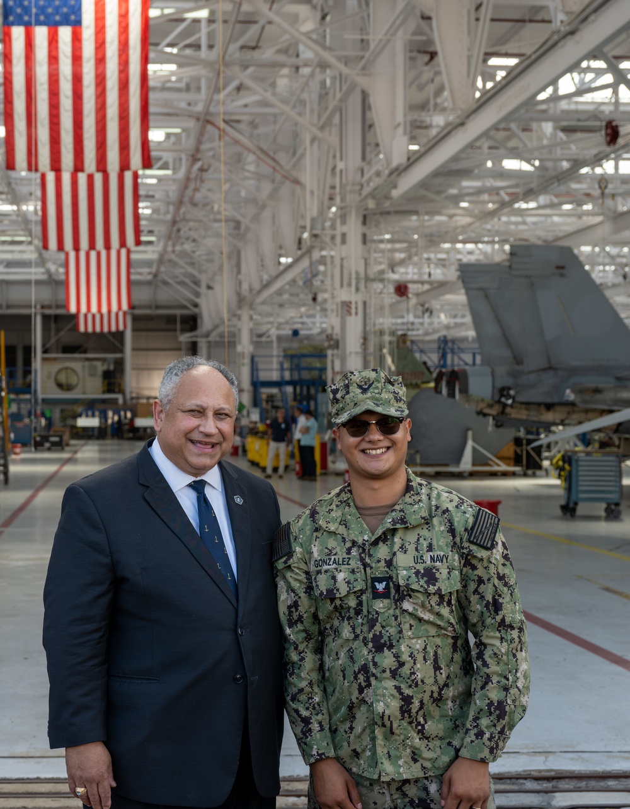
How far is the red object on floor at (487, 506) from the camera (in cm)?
1028.9
